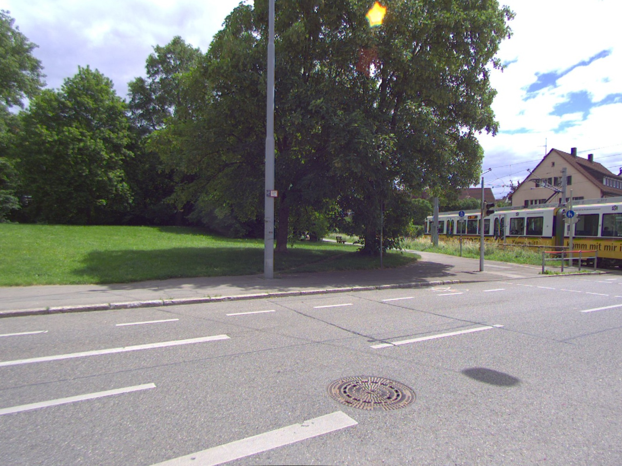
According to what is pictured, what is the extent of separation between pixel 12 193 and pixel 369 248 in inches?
1474

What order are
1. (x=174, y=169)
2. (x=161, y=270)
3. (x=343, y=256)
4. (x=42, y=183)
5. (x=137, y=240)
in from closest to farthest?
(x=161, y=270)
(x=174, y=169)
(x=343, y=256)
(x=137, y=240)
(x=42, y=183)

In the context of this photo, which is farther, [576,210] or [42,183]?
[42,183]

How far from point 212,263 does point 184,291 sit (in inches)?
196

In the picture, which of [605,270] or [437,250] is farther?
[437,250]

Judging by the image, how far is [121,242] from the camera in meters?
20.3

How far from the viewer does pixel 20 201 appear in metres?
37.9

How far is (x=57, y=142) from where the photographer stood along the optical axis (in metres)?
31.1

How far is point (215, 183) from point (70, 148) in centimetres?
1872

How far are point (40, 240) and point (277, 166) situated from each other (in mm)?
13450

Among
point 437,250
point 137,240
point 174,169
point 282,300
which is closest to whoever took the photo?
point 282,300

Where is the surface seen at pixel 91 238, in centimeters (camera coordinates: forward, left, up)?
(2202, 1293, -30)

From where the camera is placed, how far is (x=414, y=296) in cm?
962

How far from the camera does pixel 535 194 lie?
176 feet

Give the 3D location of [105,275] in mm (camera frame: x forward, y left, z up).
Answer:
(10861, 5952, -1171)

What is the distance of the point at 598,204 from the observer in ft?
69.8

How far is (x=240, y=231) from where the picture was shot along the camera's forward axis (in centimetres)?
3404

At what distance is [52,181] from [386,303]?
3342 cm

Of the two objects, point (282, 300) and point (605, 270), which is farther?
point (605, 270)

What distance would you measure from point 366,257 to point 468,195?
68265mm

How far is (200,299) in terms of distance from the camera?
855cm

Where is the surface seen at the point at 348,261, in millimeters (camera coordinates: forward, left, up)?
(16548, -1591, -1163)

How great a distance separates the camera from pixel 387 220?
1967 cm
